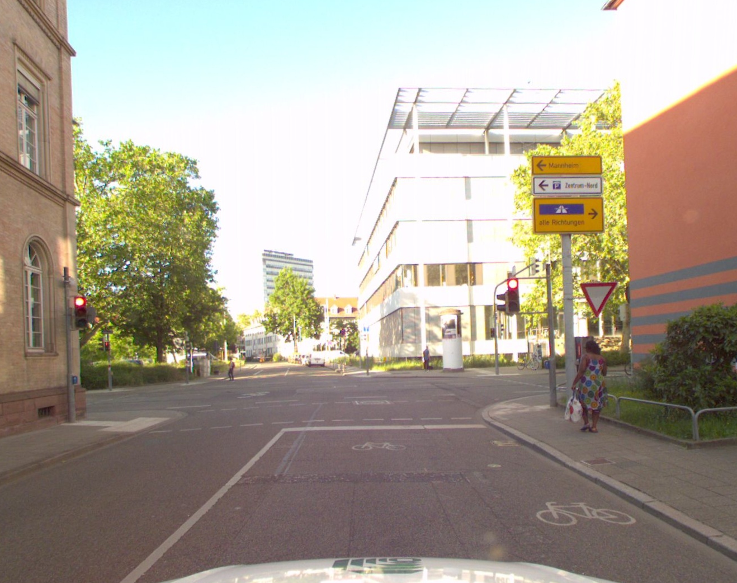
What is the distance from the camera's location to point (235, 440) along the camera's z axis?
10.1 meters

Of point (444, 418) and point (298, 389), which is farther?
point (298, 389)

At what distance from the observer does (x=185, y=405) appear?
18285 mm

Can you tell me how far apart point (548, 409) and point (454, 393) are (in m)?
6.51

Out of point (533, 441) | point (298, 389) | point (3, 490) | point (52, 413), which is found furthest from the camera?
point (298, 389)

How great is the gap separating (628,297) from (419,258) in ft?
97.3

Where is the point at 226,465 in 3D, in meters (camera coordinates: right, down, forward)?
(-2.05, 2.50, 7.62)

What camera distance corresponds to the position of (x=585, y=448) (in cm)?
792

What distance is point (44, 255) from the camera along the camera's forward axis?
13.8m

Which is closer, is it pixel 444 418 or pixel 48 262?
pixel 444 418

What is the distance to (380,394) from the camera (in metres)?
19.4

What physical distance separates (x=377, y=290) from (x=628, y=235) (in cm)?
4948

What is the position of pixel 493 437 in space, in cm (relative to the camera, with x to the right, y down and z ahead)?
(230, 265, 969)

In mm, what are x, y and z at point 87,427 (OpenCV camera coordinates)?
(-6883, 3306, 13047)

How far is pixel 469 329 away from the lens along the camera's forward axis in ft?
156

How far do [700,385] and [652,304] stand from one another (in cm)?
801

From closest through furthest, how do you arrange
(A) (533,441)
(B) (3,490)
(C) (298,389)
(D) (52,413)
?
(B) (3,490)
(A) (533,441)
(D) (52,413)
(C) (298,389)

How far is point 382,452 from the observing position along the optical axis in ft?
27.1

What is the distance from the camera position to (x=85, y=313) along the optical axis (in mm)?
14045

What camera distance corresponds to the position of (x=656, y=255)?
16.0 m

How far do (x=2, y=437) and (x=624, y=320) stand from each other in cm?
1810

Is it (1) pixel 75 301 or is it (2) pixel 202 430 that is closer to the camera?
(2) pixel 202 430

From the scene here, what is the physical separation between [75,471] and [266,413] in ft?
21.7
